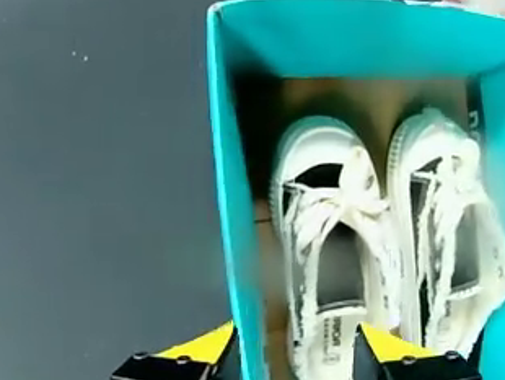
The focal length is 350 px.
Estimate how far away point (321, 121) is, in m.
0.286
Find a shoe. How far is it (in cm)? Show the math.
Location: (333, 219)
Edges: (286, 264), (394, 250)
Size in pixels = sqrt((394 - 286)^2 + (264 - 250)^2) = 109 px
Physical size: about 8.4 cm
Depth = focal length * physical size / size in pixels = 350 * 8.4 / 109 = 27.0 cm
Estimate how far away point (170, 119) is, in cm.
31.0
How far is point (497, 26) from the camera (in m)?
0.205
